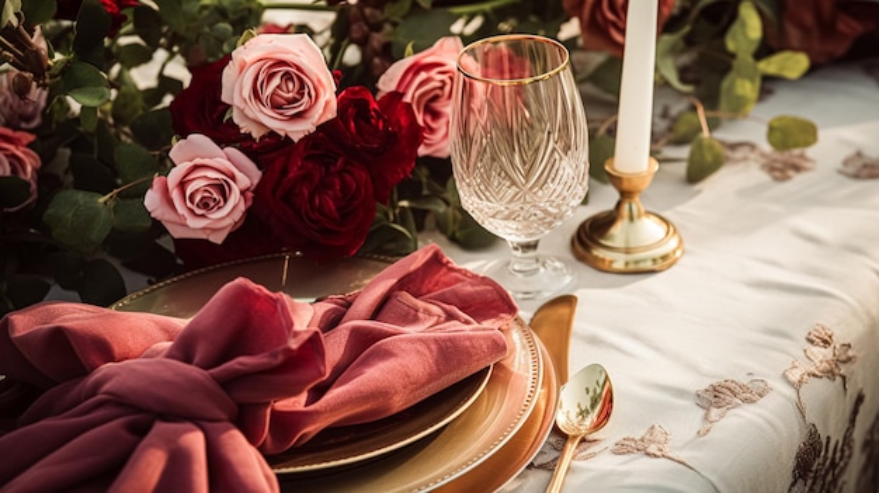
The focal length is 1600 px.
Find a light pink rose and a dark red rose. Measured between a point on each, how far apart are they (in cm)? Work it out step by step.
Light pink rose: pixel (427, 90), depth ~ 95.5 cm
Dark red rose: pixel (316, 198), depth ~ 89.4 cm
Difference in the image plane ~ 9.1 cm
Depth difference = 95.5 - 89.4 = 6.1 cm
Distance = sqrt(difference in the image plane**2 + depth difference**2) = sqrt(9.1**2 + 6.1**2) = 11.0 cm
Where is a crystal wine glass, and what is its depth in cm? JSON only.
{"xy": [518, 150], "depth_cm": 90.8}
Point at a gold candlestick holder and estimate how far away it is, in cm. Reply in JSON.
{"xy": [628, 231], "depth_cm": 99.2}
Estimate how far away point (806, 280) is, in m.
0.947
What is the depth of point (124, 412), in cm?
72.8
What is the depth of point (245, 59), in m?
0.881
